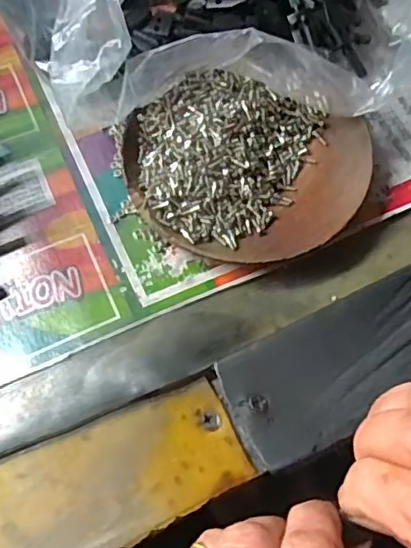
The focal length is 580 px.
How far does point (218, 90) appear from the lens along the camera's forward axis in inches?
11.18

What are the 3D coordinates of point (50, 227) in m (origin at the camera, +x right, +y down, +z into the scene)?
(-0.074, -0.022, 0.276)

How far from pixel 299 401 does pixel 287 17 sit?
0.653 feet

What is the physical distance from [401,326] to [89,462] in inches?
5.58

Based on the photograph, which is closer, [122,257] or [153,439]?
[153,439]

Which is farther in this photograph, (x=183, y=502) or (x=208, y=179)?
(x=208, y=179)

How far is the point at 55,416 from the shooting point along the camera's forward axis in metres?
0.24

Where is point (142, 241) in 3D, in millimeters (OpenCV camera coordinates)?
(-30, -16, 273)

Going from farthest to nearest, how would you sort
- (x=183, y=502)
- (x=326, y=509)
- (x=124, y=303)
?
(x=124, y=303) > (x=183, y=502) > (x=326, y=509)

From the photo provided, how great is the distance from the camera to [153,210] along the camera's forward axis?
0.860ft

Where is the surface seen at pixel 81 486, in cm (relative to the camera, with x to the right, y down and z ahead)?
(-4.9, 8.4, 23.1)

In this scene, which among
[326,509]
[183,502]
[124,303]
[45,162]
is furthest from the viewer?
[45,162]

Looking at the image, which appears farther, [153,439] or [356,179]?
[356,179]

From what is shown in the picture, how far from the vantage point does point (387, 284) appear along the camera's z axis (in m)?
0.26

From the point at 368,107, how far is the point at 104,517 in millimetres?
211

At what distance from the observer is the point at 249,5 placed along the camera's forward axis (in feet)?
1.00

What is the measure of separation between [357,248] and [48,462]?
164 millimetres

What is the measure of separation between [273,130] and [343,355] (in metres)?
0.11

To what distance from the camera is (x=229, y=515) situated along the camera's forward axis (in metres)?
0.49

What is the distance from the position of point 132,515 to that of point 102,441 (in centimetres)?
3.1

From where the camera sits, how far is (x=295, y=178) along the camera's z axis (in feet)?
0.92

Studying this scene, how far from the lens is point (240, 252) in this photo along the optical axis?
0.846 ft

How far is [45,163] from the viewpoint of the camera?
289 millimetres
